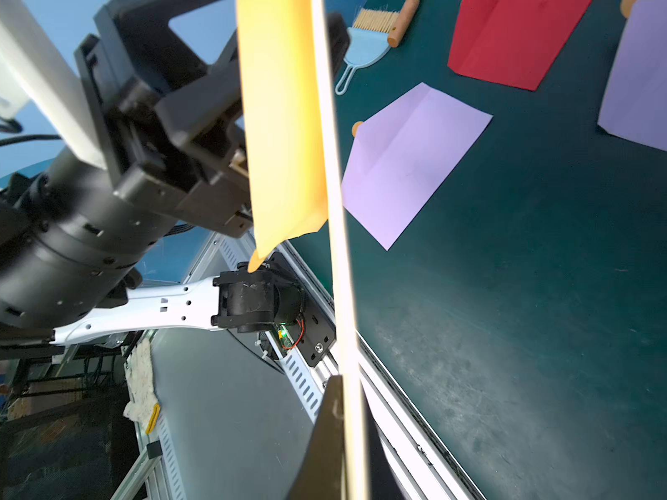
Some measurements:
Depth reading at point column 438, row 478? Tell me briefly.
The distance between the lens and point column 438, row 478 is 0.338 metres.
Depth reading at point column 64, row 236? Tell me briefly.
The distance between the lens and point column 64, row 236 is 0.127 metres.
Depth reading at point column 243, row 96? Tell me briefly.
The distance between the lens and point column 243, row 96 is 0.085 metres.
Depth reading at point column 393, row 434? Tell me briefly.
The distance between the lens and point column 393, row 434 is 0.373 metres.
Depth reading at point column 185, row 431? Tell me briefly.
The distance between the lens and point column 185, row 431 is 0.610 metres.
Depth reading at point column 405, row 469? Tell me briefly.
The distance between the lens and point column 405, row 469 is 0.358 metres.
